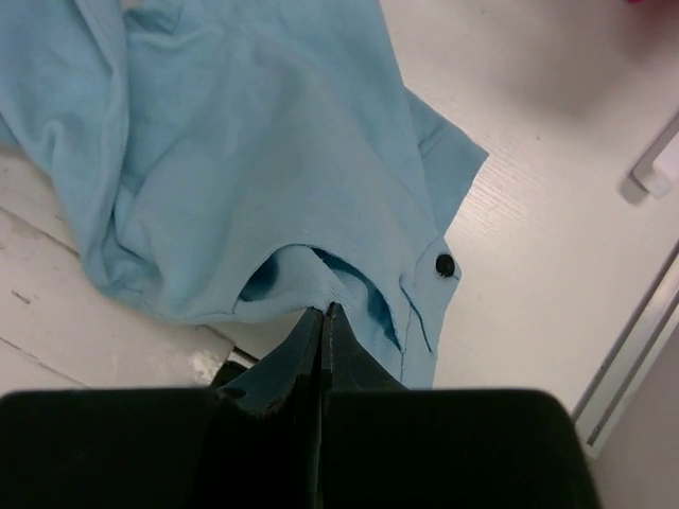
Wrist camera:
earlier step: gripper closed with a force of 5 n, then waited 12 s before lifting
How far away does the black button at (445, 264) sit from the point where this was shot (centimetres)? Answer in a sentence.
In camera coordinates, the black button at (445, 264) has a depth of 33.0 cm.
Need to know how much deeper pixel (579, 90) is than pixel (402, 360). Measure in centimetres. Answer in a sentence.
The extra depth of pixel (579, 90) over pixel (402, 360) is 8.8 cm.
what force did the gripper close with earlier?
5 n
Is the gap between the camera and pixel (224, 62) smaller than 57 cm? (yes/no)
yes
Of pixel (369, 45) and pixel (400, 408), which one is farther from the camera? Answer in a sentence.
Comparing pixel (369, 45) and pixel (400, 408), the more distant object is pixel (369, 45).
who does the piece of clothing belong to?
can't tell from the photo
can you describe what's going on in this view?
a dark gripper reaches in from the bottom of the frame, with its tip right at the edge of a crumpled light blue garment. the garment is spread over a white, partly scuffed surface. there's a pale strip along the right side and a bit of something red in the top right corner.
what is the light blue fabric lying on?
a white surface
